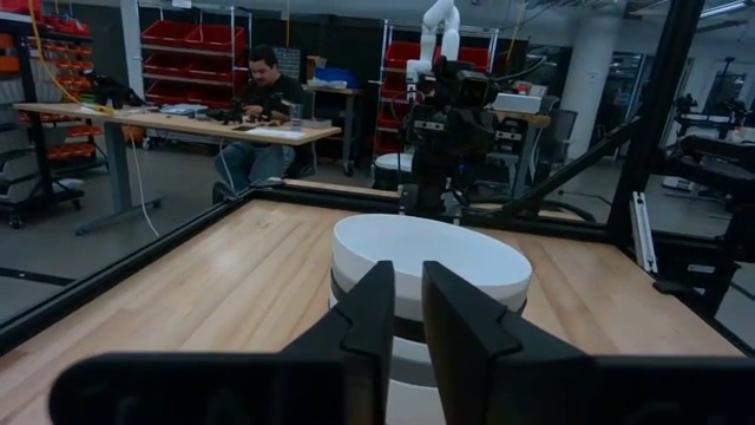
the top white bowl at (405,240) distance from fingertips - 0.19 meters
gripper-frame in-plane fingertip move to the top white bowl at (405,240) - right 0.01 meters and down 0.06 meters
